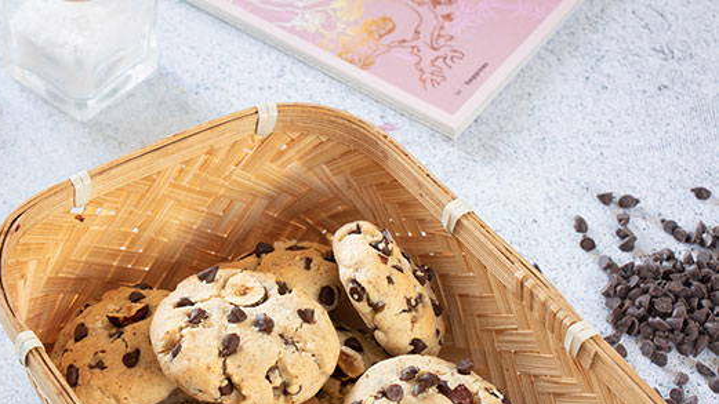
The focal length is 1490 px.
### From where this photo was taken, how far away is the chocolate chip cookie @ column 244, row 339 in cm? Digits only.
54.6

### Tell me the distance from the viewpoint to the point at column 290, row 123. [cm] Digits only.
61.0

### Looking at this photo, what's the depth of the point at column 199, row 328 in cm? Digits only.
54.8

